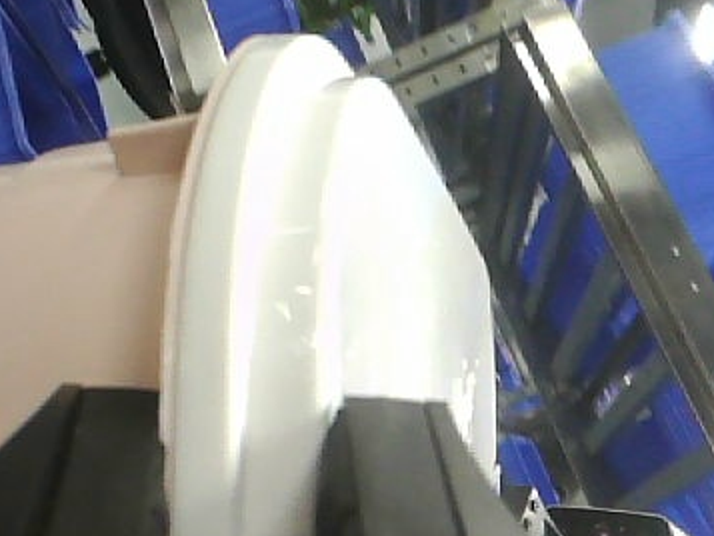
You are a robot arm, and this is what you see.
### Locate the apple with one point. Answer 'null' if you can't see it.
null

### Give a pixel on the glossy white lid, and its distance along the optical axis in millimetres. Answer 'null' if you can't see it.
(313, 257), 118 mm

